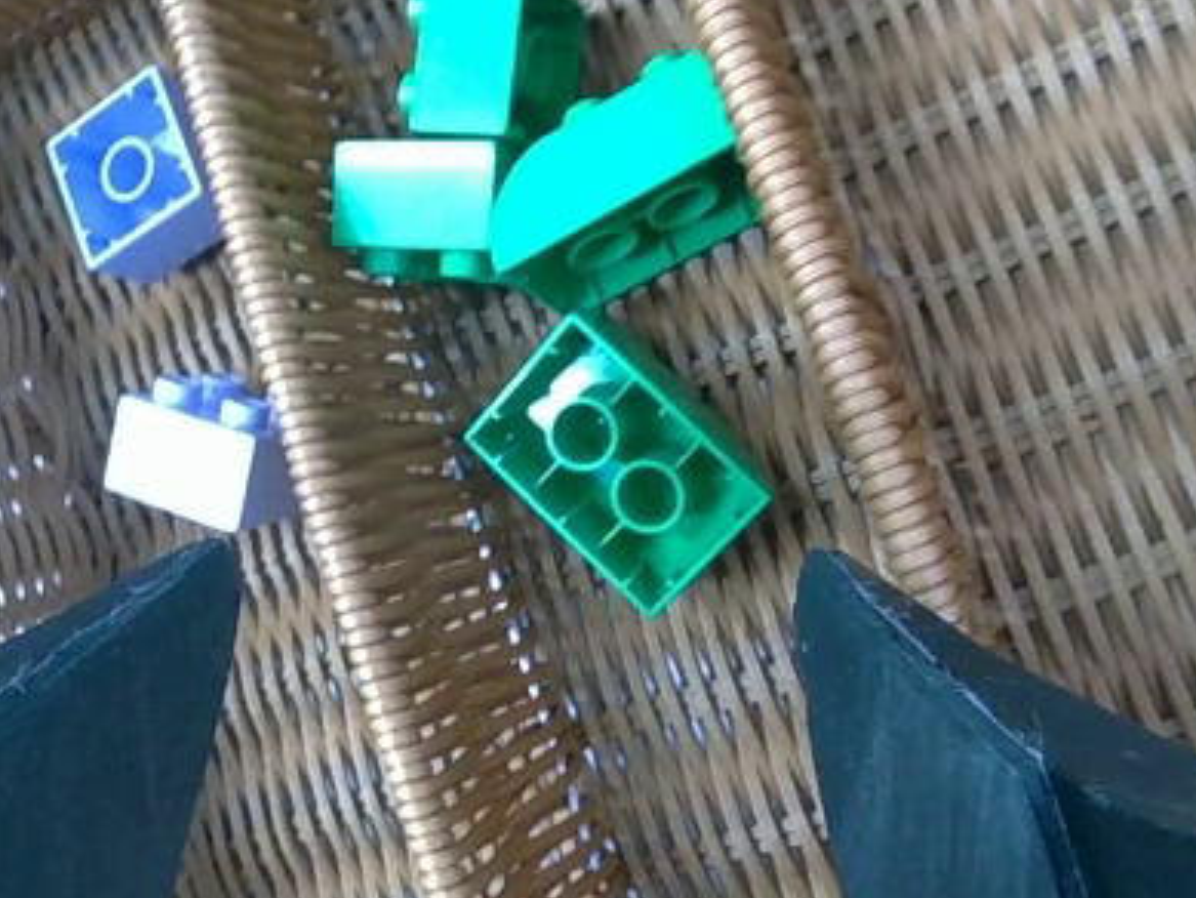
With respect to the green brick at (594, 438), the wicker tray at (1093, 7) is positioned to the right in the frame.
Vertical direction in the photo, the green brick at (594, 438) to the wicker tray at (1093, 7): up.
